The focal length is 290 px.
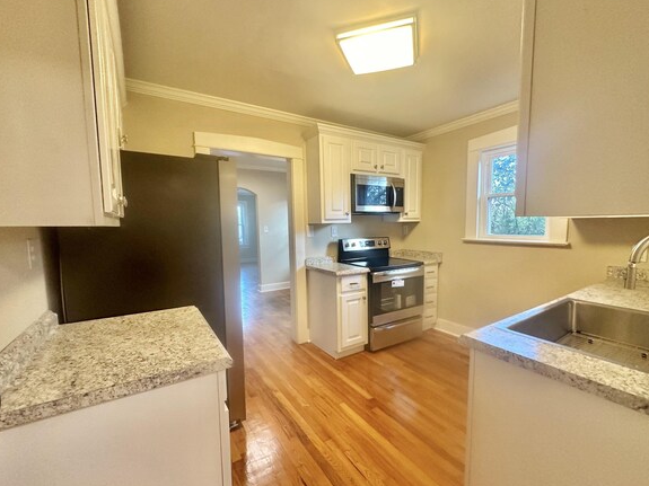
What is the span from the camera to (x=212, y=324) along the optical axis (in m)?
1.80

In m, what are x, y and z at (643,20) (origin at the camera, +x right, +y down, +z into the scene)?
(0.57, -0.39, 0.51)

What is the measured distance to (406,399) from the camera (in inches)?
85.0

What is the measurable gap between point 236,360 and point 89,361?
104 cm

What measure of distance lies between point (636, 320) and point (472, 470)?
1.05 m

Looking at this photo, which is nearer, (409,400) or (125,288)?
(125,288)

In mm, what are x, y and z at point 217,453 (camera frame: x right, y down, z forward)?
(-357, 707, 945)

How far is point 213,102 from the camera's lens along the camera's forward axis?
2.60 m

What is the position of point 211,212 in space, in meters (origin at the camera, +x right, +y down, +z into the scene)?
(-0.68, -0.18, 1.78)

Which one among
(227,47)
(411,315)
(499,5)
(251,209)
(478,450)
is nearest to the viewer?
(478,450)

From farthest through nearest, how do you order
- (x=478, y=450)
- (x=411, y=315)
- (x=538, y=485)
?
(x=411, y=315) → (x=478, y=450) → (x=538, y=485)

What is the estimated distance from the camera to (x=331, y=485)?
1456 mm

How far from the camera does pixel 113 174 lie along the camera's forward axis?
0.98m

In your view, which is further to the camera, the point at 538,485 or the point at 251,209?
the point at 251,209

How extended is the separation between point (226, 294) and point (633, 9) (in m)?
1.91

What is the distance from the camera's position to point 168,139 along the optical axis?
8.10 feet

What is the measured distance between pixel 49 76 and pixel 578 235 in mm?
3256

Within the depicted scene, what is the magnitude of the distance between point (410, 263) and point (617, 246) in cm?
169

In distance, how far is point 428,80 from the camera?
230 cm

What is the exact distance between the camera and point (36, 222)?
28.6 inches

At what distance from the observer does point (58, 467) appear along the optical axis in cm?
74

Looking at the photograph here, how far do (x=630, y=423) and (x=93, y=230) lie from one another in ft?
7.15

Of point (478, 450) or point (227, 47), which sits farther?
point (227, 47)
